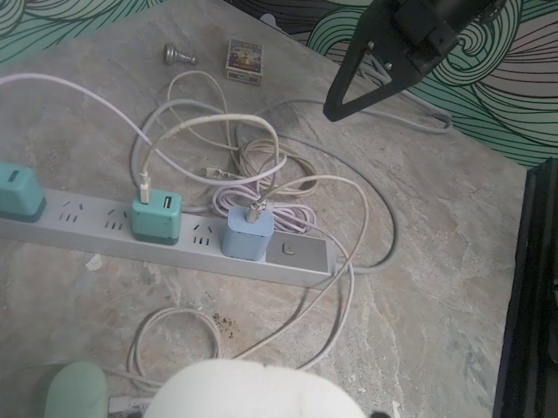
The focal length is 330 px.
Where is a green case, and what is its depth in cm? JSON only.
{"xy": [75, 406], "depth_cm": 24.4}
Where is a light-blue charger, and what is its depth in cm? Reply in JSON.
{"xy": [249, 235], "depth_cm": 29.8}
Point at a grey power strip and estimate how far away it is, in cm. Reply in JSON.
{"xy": [102, 235], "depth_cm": 31.5}
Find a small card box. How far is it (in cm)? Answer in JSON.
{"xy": [246, 60], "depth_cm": 54.5}
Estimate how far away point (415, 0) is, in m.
0.233
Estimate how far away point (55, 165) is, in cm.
38.5
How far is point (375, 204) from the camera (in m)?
0.448
